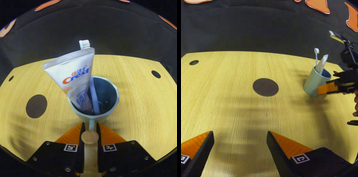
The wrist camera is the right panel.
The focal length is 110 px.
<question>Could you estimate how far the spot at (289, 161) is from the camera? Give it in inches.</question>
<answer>3.0 in from the camera.</answer>
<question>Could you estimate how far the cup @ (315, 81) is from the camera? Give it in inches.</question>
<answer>13.2 in from the camera.</answer>
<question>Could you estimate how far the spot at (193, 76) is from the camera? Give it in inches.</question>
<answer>13.3 in from the camera.</answer>
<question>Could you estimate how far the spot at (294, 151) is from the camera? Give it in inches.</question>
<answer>3.8 in from the camera.</answer>
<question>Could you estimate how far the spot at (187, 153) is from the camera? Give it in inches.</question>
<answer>2.3 in from the camera.</answer>
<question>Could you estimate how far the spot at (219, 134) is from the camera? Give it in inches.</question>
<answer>8.3 in from the camera.</answer>
